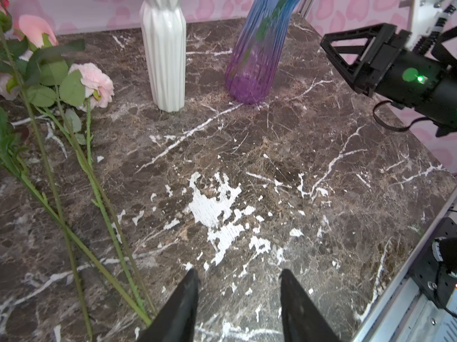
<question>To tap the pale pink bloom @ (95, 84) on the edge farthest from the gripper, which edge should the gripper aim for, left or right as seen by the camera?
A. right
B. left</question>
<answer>B</answer>
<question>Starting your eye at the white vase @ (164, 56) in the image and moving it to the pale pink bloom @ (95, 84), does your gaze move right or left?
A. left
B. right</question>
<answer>A</answer>
